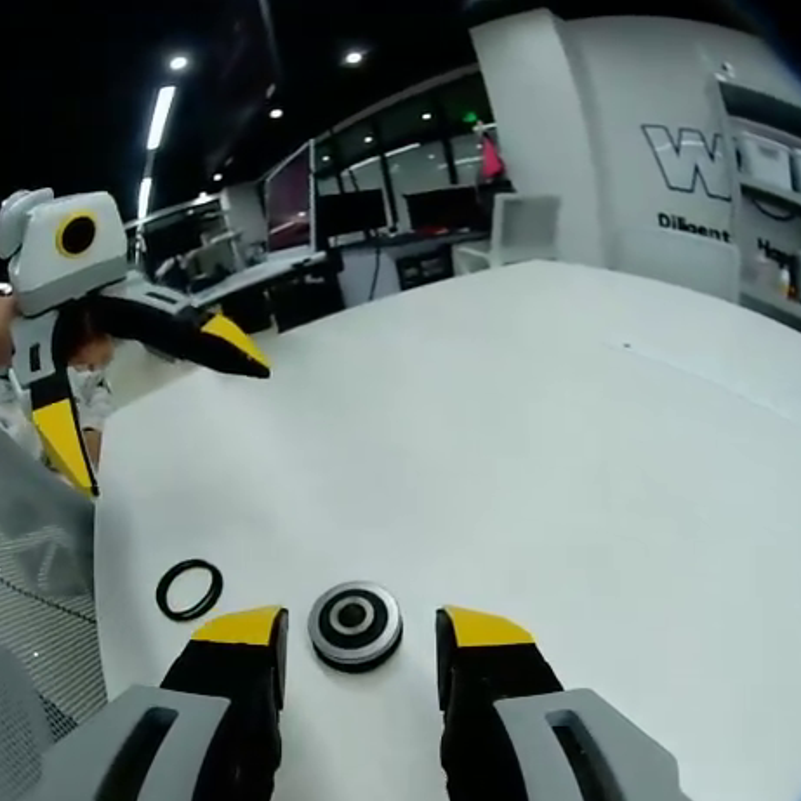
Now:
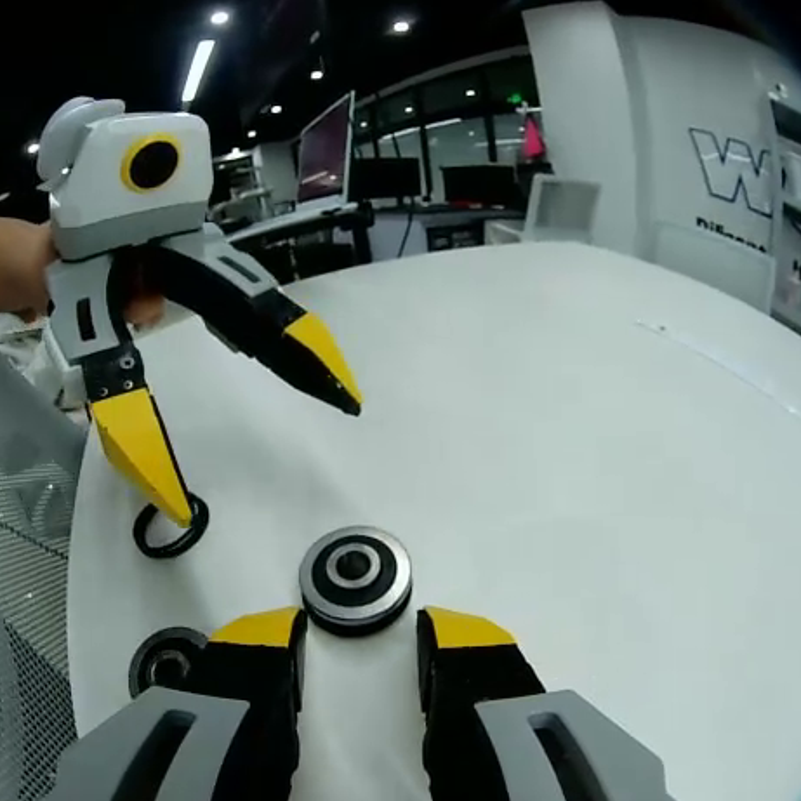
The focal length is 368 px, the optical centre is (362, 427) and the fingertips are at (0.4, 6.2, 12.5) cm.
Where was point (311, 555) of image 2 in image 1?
[317, 608]
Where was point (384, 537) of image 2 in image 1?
[375, 588]
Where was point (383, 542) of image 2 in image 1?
[374, 594]
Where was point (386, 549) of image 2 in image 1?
[378, 600]
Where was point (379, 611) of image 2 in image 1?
[375, 651]
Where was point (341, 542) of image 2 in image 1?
[340, 597]
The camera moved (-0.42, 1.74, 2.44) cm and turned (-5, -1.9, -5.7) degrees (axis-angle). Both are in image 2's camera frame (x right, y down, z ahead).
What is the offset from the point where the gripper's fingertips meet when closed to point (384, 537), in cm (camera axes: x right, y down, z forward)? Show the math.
Same point in image 1: (375, 588)
Lens distortion: too large to triangulate
Depth by eye ≈ 13.6 cm
Right of the camera ≈ 0.9 cm
Down from the camera ≈ 4.2 cm
From the fingertips = (right, down, depth) - fingertips = (0.9, 4.2, 13.6) - (0.4, 6.2, 12.5) = (0.5, -2.0, 1.1) cm
Between the fingers? no
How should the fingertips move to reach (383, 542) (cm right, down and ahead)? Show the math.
Same point in image 1: (374, 594)
Lens distortion: too large to triangulate
Depth by eye ≈ 13.5 cm
Right of the camera ≈ 0.8 cm
Down from the camera ≈ 4.4 cm
From the fingertips = (right, down, depth) - fingertips = (0.8, 4.4, 13.5) - (0.4, 6.2, 12.5) = (0.4, -1.8, 1.0) cm
Between the fingers? maybe
